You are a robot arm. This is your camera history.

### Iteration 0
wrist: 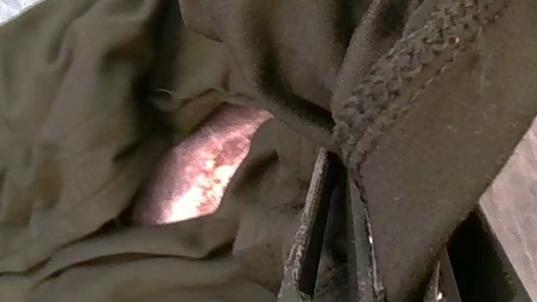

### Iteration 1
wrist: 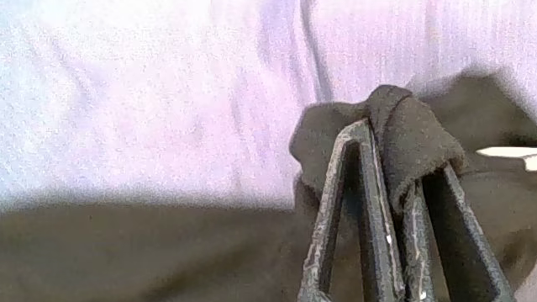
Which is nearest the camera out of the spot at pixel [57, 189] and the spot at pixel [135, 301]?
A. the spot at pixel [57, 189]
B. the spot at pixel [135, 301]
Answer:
B
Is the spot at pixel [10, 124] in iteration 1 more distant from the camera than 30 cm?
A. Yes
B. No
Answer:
A
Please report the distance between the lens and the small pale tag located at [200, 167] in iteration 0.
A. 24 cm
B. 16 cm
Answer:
A
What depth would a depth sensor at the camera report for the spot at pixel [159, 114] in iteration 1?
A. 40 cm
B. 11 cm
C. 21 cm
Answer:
A
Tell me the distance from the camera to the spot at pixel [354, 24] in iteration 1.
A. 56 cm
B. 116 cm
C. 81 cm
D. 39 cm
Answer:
D
